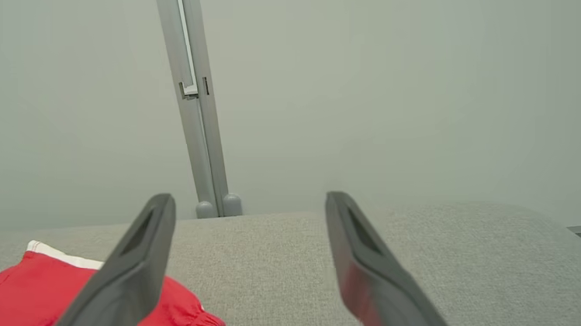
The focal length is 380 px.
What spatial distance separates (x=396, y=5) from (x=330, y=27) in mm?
112

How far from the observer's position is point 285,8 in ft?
2.179

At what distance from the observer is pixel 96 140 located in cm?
70.5

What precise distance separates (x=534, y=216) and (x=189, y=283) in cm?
38.1

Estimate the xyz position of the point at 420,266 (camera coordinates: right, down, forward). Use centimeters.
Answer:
(11.7, 9.4, 36.3)

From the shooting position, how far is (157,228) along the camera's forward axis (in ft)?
0.289

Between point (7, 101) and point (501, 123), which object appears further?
point (501, 123)

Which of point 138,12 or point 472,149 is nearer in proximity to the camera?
point 138,12

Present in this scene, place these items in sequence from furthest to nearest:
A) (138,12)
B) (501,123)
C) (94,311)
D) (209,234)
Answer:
(501,123) → (138,12) → (209,234) → (94,311)

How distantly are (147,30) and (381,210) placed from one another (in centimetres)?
48.9

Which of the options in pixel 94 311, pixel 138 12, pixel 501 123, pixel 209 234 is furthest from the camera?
pixel 501 123

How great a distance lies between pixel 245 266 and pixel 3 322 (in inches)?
8.62

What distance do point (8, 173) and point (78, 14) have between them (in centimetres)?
36.0

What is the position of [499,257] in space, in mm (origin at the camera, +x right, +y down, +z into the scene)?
(190, 87, 376)

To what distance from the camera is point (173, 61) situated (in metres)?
0.671

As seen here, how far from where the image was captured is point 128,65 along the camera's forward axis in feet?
2.175

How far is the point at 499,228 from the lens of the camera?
42.7 centimetres

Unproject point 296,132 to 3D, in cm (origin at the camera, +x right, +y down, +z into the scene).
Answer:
(1.1, -5.9, 74.5)

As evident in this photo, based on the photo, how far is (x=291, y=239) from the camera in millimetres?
415

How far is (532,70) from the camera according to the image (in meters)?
0.732

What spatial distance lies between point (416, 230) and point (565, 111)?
52.9 cm

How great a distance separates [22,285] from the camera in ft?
1.144
